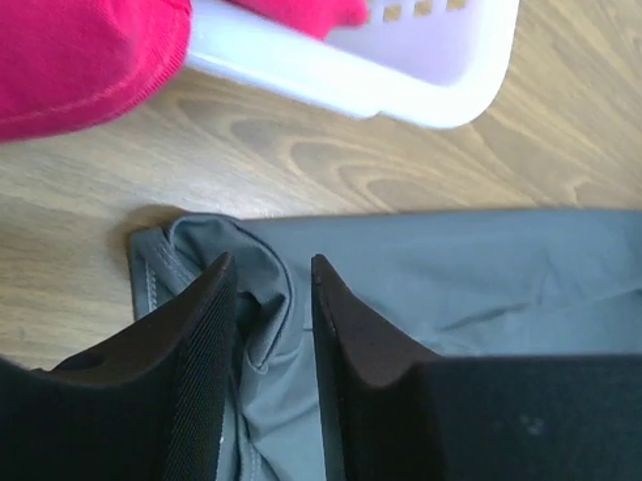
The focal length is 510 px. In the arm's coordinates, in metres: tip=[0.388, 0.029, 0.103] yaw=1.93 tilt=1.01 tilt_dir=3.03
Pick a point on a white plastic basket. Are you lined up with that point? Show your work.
White plastic basket: pixel (426, 63)
Spot straight below the gripper: (169, 242)
Gap right in the image: about 0.069 m
Gap up in the image: about 0.068 m
Image right, in the arm's axes = (cos(yaw), sin(yaw)) = (cos(1.93), sin(1.93)) = (-0.352, 0.936)
Image up, in the arm's axes = (-sin(yaw), cos(yaw)) = (-0.936, -0.352)
Move = gap right * image right + gap up * image up = 0.069 * (-0.352, 0.936) + 0.068 * (-0.936, -0.352) = (-0.088, 0.041) m
Target = tip + move = (0.388, 0.029) + (-0.088, 0.041) = (0.300, 0.070) m
Distance to move = sqrt((-0.088)^2 + 0.041^2) = 0.097 m
Lined up (within 0.02 m)? 0.097 >= 0.02, so no
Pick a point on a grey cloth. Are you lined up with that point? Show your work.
Grey cloth: pixel (572, 281)
Spot straight below the gripper: (169, 242)
Gap right in the image: about 0.364 m
Gap up in the image: about -0.057 m
Image right, in the arm's axes = (cos(yaw), sin(yaw)) = (cos(1.93), sin(1.93)) = (-0.352, 0.936)
Image up, in the arm's axes = (-sin(yaw), cos(yaw)) = (-0.936, -0.352)
Move = gap right * image right + gap up * image up = 0.364 * (-0.352, 0.936) + (-0.057) * (-0.936, -0.352) = (-0.075, 0.361) m
Target = tip + move = (0.388, 0.029) + (-0.075, 0.361) = (0.313, 0.390) m
Distance to move = sqrt((-0.075)^2 + 0.361^2) = 0.369 m
Lined up (within 0.02 m)? 0.369 >= 0.02, so no
